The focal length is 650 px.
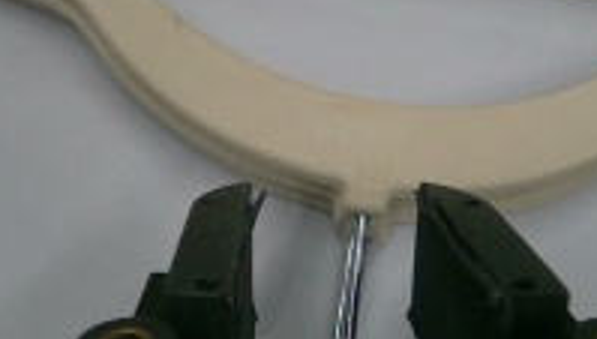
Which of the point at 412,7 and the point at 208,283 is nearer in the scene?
the point at 208,283

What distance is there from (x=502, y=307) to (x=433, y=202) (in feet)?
0.085

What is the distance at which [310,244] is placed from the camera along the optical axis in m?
0.132

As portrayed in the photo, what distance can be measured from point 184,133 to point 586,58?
0.093 m

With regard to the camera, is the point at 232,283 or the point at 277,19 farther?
the point at 277,19

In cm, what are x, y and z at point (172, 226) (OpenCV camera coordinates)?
(-2.6, 1.2, 13.1)

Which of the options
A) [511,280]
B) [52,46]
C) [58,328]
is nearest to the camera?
[511,280]

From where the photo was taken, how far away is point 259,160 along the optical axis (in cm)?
13.2

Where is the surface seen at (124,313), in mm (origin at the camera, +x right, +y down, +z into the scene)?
(-34, 28, 124)

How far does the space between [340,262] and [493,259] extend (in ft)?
0.184

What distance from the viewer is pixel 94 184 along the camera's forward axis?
133 mm

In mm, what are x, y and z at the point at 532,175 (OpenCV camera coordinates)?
(47, 1, 133)

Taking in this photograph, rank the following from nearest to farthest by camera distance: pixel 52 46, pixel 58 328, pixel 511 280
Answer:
pixel 511 280
pixel 58 328
pixel 52 46

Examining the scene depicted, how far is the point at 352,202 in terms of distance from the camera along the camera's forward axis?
0.417ft

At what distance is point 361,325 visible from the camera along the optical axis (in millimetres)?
127

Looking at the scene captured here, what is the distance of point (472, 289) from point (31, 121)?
0.332 feet

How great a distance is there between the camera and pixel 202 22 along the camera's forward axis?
0.491ft

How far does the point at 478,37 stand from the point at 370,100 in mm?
36

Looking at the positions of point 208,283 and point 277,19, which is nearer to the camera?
point 208,283

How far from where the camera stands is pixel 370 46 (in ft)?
0.493

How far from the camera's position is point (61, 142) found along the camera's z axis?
0.136 metres

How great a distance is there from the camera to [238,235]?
86 mm
